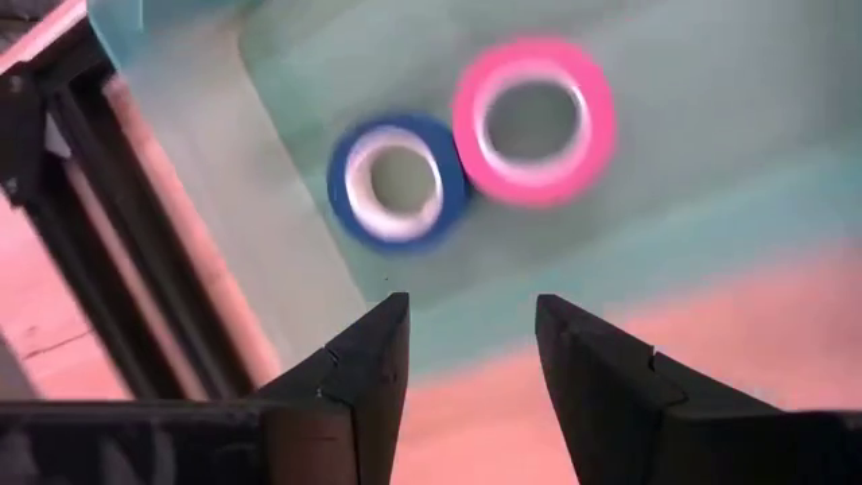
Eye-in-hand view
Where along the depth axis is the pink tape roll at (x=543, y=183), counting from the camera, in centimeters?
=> 17.3
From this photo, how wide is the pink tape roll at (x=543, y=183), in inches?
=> 2.4
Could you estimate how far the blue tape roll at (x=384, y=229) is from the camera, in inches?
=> 7.6
